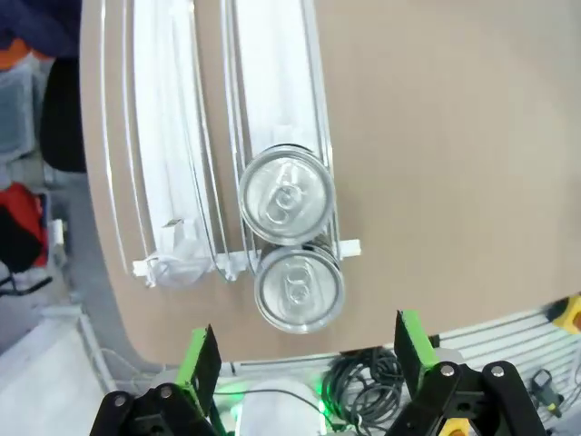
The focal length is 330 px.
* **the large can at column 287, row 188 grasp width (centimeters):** 6
